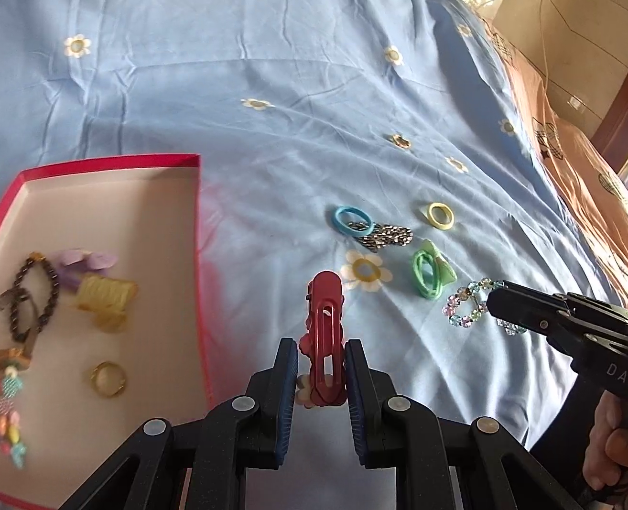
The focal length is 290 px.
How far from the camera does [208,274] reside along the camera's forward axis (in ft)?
0.674

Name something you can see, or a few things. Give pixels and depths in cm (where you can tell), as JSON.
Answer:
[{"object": "gold ring", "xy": [107, 378]}, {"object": "red hair clip", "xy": [326, 337], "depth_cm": 11.9}, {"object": "dark bead bracelet", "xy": [32, 294]}]

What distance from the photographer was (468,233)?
1.026ft

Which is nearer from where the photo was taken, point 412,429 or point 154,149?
point 412,429

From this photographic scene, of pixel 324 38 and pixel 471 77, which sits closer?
pixel 324 38

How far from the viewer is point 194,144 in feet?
0.971

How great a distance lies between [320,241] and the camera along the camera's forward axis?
0.836 feet

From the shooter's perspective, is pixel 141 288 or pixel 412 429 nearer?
pixel 412 429

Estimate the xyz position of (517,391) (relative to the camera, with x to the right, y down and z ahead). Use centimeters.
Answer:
(16.8, 11.0, 18.1)

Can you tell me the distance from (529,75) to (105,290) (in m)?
1.387

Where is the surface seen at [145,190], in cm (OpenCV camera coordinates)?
(-15.8, -6.3, 24.1)

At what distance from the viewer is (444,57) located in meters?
0.562

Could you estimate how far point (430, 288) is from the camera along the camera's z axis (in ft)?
0.785

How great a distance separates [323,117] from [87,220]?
1.135 feet

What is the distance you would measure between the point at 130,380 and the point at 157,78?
0.429m

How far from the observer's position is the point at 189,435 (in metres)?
0.064

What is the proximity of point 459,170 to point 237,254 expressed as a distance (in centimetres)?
38.6

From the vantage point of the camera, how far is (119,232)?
206 millimetres
